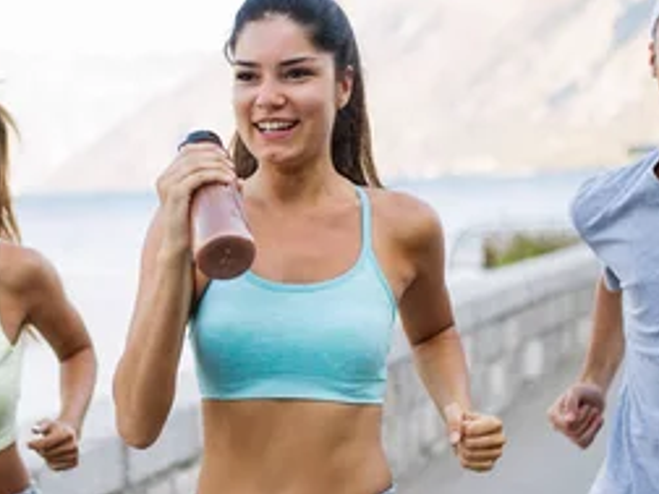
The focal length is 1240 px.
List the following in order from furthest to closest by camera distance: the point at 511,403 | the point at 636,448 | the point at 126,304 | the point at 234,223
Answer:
the point at 126,304
the point at 511,403
the point at 636,448
the point at 234,223

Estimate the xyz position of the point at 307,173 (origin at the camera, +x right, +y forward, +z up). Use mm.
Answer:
(-47, 2560, 151)

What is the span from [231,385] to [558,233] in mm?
23385

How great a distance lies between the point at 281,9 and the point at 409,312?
0.75 meters

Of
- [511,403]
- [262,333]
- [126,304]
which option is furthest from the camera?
[126,304]

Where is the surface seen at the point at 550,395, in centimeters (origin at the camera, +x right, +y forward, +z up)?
(187, 1066, -127)

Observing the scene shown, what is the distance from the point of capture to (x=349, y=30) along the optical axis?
8.39 ft

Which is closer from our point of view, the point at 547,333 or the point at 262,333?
the point at 262,333

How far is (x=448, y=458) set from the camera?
28.3 ft

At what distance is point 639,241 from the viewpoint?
286 cm

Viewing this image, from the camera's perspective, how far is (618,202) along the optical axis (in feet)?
9.59

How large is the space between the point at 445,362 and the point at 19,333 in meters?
1.01

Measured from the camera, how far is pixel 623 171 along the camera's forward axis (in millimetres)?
3009

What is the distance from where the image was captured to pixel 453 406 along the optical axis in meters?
2.63

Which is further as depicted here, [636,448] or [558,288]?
[558,288]

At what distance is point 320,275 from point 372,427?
0.32 meters

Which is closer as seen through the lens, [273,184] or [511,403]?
[273,184]

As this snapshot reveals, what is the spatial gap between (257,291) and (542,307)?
935 cm

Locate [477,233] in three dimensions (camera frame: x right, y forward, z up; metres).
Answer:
(3.67, 31.27, 0.32)

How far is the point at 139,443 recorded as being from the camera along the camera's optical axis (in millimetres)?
2299

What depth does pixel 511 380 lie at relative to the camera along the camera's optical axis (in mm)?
10454

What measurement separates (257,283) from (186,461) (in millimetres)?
2859

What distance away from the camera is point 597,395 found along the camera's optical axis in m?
3.14
